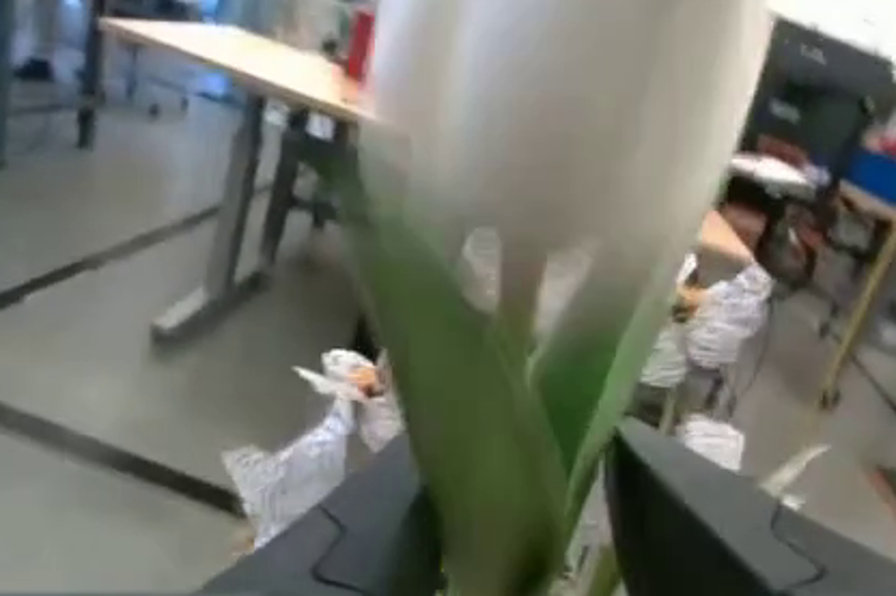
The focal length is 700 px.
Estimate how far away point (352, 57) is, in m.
2.197
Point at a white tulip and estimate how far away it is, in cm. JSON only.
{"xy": [561, 74], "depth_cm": 7.3}
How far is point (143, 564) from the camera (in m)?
1.396
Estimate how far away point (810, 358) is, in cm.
397.0
